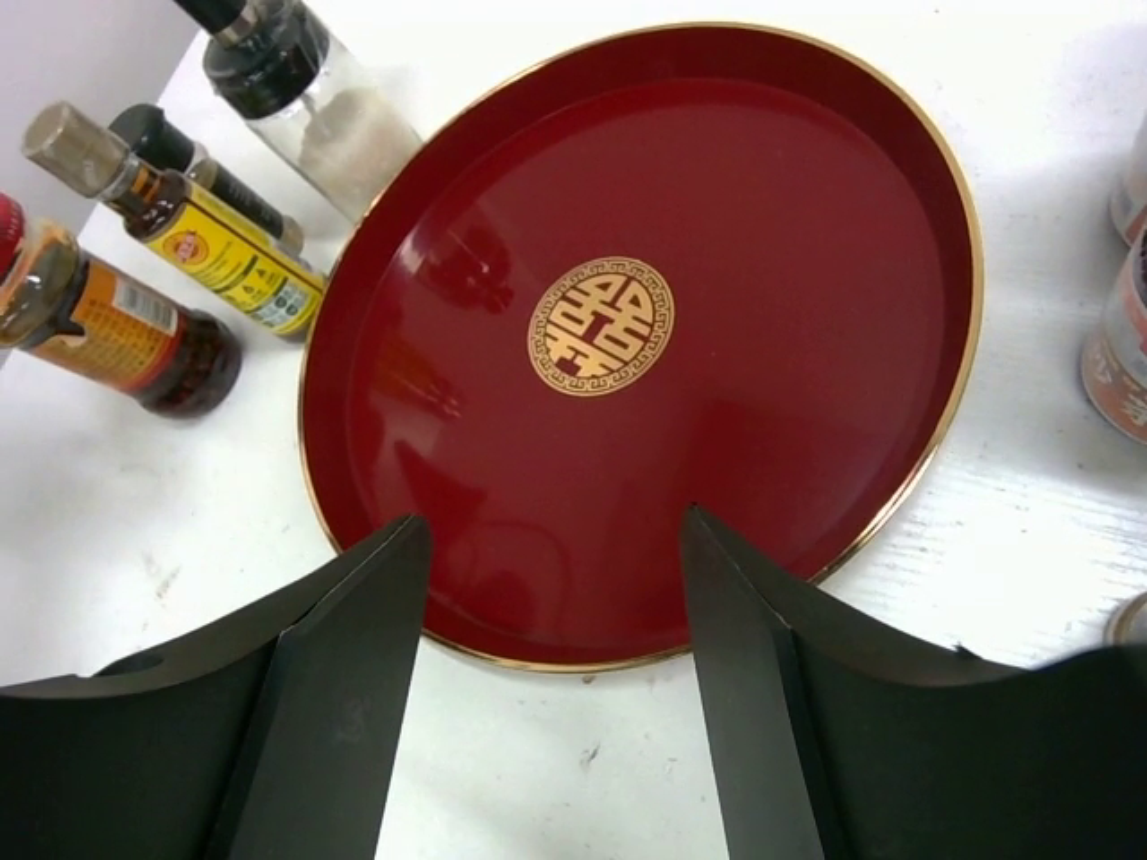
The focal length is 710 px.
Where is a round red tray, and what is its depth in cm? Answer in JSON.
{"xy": [674, 276], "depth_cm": 31.1}
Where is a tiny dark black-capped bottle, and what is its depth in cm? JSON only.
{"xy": [140, 126], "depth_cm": 34.5}
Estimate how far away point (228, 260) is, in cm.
33.6
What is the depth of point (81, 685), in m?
0.062
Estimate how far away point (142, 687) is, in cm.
6.2
